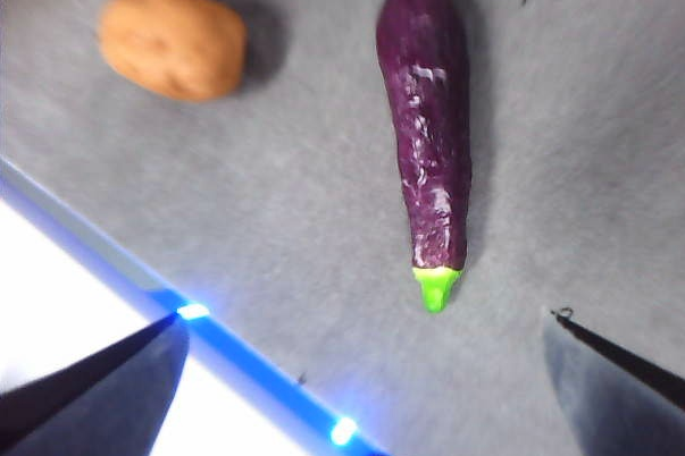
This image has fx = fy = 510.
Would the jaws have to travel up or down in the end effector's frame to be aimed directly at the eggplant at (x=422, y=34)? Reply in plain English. In the gripper's own frame, pointing straight at the eggplant at (x=422, y=34) requires the gripper to move up.
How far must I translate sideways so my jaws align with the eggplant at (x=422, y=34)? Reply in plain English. The sideways correction needed to align the end effector with the eggplant is 2.4 centimetres right.
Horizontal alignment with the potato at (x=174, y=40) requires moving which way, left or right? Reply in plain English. The side of the gripper that the potato at (x=174, y=40) is on is the left.
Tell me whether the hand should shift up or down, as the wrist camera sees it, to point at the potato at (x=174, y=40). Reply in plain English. To aim directly at the potato at (x=174, y=40), the end effector must shift, in its own camera frame, up.
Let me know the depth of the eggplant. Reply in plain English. The range from the camera to the eggplant is 24.4 centimetres.
